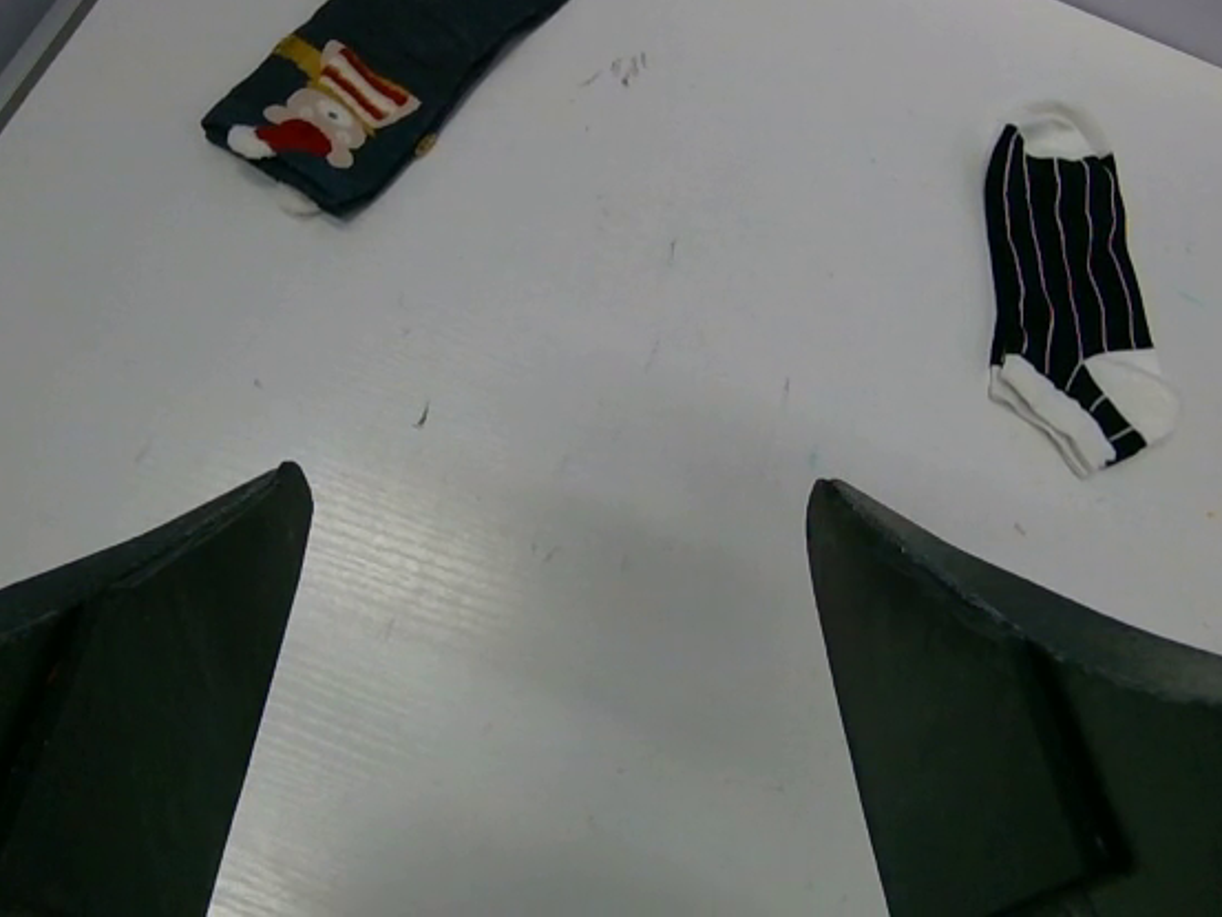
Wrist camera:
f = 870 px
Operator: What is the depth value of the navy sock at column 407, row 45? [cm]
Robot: The camera sees the navy sock at column 407, row 45 at a depth of 42 centimeters.
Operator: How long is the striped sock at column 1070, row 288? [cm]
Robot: Measured end to end, the striped sock at column 1070, row 288 is approximately 19 centimeters.
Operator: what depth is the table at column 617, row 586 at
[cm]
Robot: The estimated depth of the table at column 617, row 586 from the camera is 36 centimeters.
